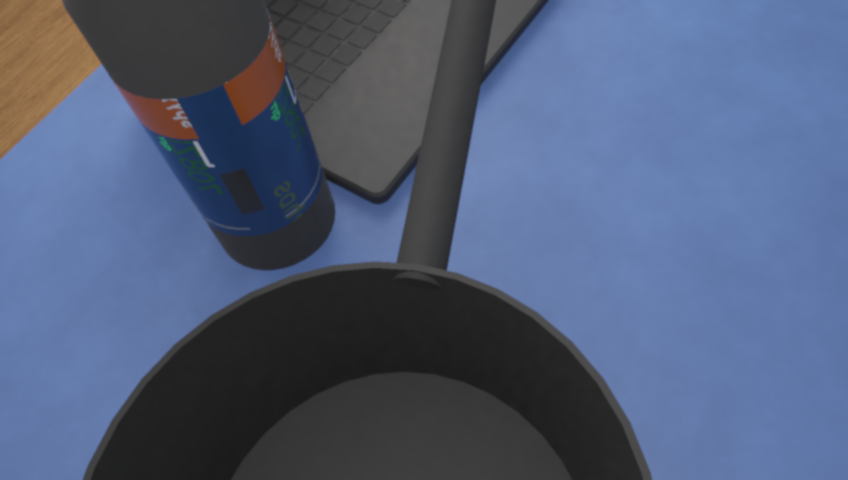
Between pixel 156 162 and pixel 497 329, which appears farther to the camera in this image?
pixel 156 162

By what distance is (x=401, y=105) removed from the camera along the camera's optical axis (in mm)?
460

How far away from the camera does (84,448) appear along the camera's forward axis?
1.200 ft

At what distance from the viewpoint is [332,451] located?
0.349m

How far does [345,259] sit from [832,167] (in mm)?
305

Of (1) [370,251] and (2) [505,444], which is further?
(1) [370,251]

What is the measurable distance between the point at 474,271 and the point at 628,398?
11.1 cm

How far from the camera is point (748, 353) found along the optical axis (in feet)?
1.187

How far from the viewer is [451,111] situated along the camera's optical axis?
0.981 feet

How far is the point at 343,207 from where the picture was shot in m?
0.434

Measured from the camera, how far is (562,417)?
300mm

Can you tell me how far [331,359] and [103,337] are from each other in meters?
0.154

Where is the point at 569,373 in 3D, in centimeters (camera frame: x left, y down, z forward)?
(-5.6, 5.2, 26.3)

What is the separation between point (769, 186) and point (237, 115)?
316 mm

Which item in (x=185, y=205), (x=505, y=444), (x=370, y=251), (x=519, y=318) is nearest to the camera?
(x=519, y=318)

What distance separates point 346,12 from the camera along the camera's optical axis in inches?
20.22

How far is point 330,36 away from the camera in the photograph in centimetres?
50.1

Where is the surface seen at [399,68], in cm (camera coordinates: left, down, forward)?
(1.7, -12.1, 47.8)

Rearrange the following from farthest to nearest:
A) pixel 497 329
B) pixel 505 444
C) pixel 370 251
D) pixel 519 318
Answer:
pixel 370 251 → pixel 505 444 → pixel 497 329 → pixel 519 318

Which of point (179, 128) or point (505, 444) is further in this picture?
point (505, 444)

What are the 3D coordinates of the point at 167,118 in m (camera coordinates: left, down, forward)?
(0.113, -0.053, 0.298)

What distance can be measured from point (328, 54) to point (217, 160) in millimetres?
195

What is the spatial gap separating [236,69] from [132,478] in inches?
6.73
